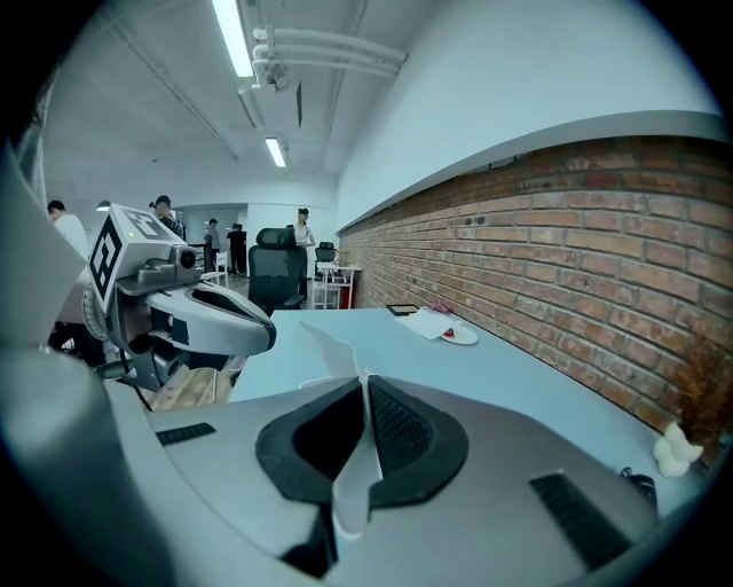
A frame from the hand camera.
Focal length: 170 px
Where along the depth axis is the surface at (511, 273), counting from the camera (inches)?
20.3
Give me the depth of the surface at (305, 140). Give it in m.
2.642
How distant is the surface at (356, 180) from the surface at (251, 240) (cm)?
332.7
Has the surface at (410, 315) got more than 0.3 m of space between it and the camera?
Yep.
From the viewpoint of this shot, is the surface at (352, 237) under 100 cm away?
Nope.
